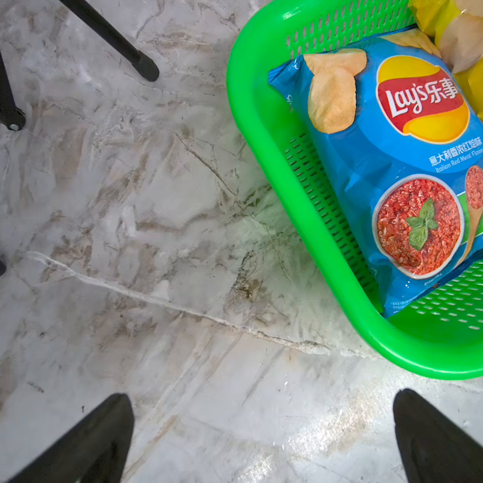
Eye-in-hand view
**Please indicate whether the blue chip bag at <407, 148> is to the left or right of the robot's gripper in the image.**
right

**If the gripper has to get away from the blue chip bag at <407, 148>, which way should it move vertically in the image, down or up?**
down

**Would the gripper fingertips overshoot the blue chip bag at <407, 148> given a forward move of 18 cm? Reply YES or NO.**
YES

